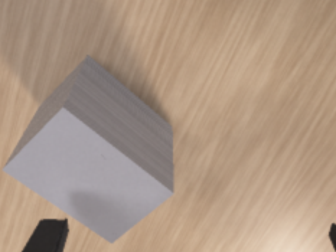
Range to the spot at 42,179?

0.139 meters

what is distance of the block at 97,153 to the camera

0.134 meters

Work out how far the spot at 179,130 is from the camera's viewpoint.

0.183 meters

